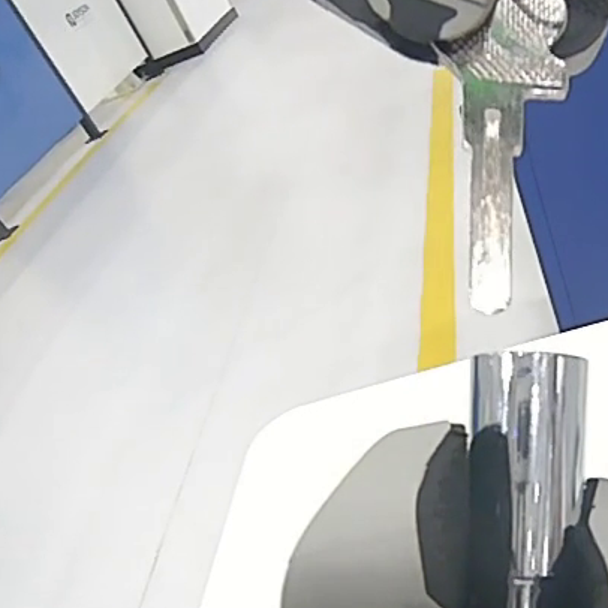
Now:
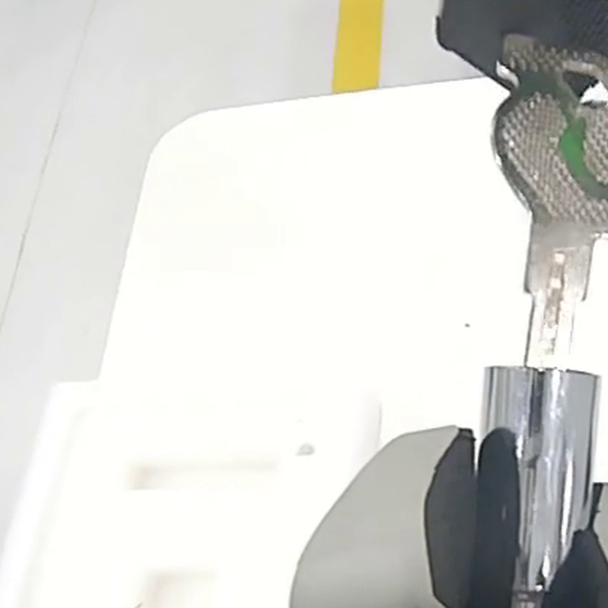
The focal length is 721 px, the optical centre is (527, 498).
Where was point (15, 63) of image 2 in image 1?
[161, 415]
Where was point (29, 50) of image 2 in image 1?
[173, 404]
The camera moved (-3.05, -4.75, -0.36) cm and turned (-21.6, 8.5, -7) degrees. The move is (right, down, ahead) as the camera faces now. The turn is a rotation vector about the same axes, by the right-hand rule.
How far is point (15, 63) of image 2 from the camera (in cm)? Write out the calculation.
Match in image 1: (161, 415)
Lens distortion: too large to triangulate
Estimated depth ≈ 155.0 cm
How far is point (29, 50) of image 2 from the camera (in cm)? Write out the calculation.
Match in image 1: (173, 404)
Lens distortion: too large to triangulate
Estimated depth ≈ 156.5 cm
